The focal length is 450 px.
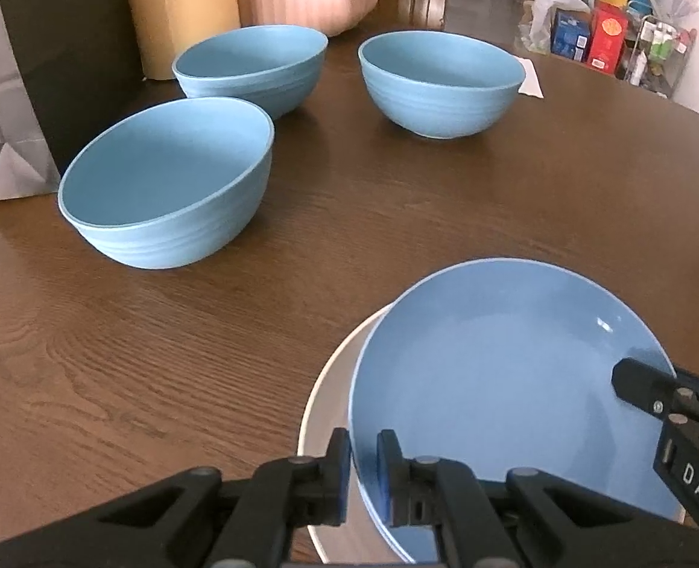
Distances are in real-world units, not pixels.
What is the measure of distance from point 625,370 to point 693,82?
6.642ft

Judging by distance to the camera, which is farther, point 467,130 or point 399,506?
point 467,130

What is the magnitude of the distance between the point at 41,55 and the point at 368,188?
1.070ft

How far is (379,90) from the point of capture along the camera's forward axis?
357 millimetres

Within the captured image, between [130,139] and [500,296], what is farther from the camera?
[130,139]

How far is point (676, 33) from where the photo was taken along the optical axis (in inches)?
53.63

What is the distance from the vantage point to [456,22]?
120.62 inches

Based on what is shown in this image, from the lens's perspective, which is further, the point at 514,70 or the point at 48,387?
the point at 514,70

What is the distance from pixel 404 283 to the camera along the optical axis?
289 mm

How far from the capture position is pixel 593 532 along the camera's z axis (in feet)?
0.193

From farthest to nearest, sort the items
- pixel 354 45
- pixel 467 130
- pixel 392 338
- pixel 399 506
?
pixel 354 45
pixel 467 130
pixel 392 338
pixel 399 506

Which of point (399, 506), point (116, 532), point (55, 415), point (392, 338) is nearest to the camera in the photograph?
point (116, 532)

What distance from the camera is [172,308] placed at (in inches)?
10.95

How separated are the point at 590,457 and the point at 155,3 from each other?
2.011ft

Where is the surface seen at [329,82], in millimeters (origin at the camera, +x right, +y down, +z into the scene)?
(-24, -232, 483)

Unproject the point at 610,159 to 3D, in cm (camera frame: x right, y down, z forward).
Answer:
(26.8, -13.6, 39.9)

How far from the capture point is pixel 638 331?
17.5 centimetres

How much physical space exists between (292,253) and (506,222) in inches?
6.36

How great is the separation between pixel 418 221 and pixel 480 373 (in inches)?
6.40

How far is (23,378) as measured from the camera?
0.801ft

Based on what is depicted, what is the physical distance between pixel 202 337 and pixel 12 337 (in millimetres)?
163

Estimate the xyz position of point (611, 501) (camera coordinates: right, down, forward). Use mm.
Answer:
(52, 42, 70)

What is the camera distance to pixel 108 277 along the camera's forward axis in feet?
0.978
